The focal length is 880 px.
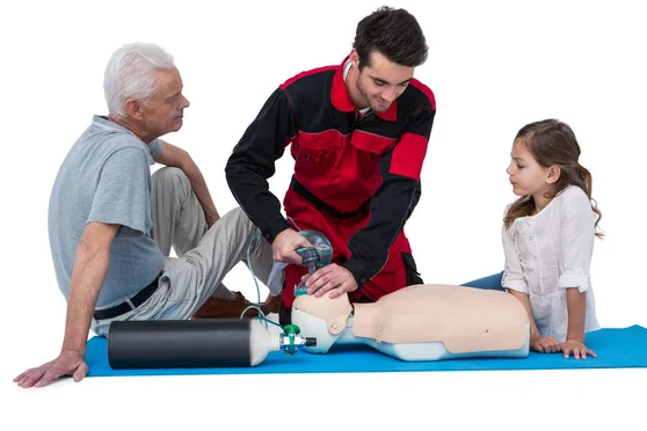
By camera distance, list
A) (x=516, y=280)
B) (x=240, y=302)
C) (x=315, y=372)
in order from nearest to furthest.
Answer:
(x=315, y=372)
(x=516, y=280)
(x=240, y=302)

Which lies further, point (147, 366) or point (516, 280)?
point (516, 280)

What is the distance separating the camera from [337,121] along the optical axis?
3583 mm

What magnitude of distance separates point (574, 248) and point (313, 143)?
44.6 inches

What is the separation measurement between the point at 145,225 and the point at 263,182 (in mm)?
606

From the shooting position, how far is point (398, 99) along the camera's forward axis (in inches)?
142

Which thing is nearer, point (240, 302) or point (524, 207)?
point (524, 207)

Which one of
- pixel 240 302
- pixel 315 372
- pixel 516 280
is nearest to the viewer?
pixel 315 372

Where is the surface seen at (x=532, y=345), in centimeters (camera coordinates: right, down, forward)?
(78, 48, 325)

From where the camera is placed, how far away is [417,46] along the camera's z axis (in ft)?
10.6

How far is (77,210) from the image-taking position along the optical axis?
318 cm

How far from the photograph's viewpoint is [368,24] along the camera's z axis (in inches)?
130

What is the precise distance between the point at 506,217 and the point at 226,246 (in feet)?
3.82

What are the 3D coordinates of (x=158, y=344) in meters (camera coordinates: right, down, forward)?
(-0.55, 0.43, 2.92)

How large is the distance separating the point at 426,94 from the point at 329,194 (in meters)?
0.60

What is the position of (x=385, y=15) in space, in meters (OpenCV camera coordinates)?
(0.23, -0.75, 3.28)

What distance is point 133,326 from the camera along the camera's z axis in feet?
9.74

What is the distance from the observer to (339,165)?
3719 millimetres

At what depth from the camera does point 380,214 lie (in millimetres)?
3445

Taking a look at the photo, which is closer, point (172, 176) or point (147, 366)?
point (147, 366)

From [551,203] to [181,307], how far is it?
1.50 m

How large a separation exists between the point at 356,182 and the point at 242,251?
22.7 inches

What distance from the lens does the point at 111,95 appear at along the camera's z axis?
3309 millimetres
